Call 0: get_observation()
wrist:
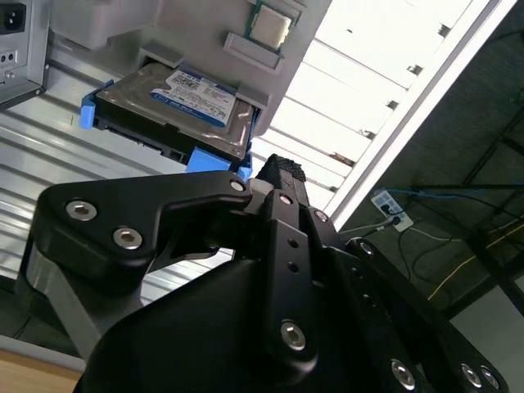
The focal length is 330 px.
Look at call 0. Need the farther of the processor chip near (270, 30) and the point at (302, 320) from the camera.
The processor chip near (270, 30).
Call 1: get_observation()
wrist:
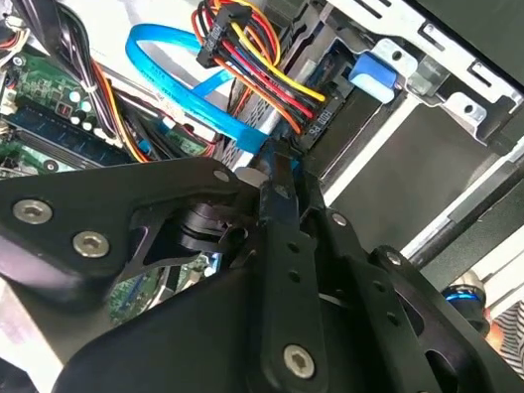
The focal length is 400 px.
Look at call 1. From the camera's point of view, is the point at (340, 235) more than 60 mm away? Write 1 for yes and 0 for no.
1
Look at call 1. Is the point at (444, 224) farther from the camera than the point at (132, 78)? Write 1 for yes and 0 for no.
0
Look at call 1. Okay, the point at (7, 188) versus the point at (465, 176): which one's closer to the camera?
The point at (7, 188).
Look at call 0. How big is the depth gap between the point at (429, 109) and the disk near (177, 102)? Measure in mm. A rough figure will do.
107 mm.
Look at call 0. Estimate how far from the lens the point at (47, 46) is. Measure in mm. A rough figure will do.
325 mm.
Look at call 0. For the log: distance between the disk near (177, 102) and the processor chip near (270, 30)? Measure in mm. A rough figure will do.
125 mm.
